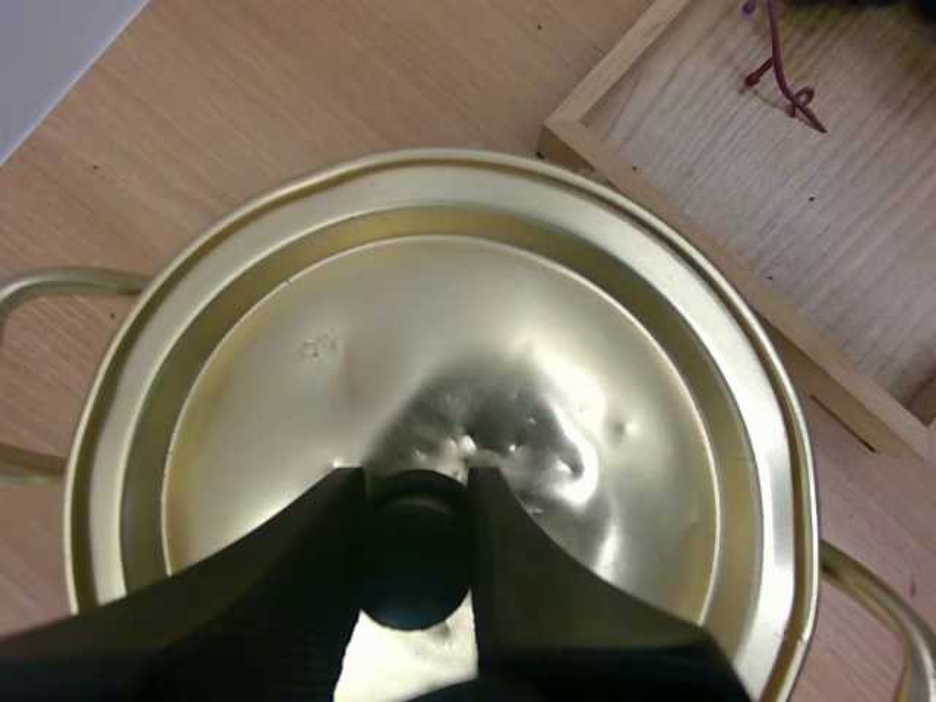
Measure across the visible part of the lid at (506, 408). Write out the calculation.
Actual span ≈ 16.0 cm
Endpoints: (108, 356), (808, 449)
Apparent span = sqrt((808 - 108)^2 + (449 - 356)^2) = 706 px
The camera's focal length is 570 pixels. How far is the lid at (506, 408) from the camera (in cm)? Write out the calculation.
Depth = focal length * actual span / apparent span = 570 * 16.0 / 706 = 12.9 cm
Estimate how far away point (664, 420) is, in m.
0.131
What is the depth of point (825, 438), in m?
0.198
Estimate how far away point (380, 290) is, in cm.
13.9
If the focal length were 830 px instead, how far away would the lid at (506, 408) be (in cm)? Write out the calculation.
Depth = focal length * actual span / apparent span = 830 * 16.0 / 706 = 18.8 cm
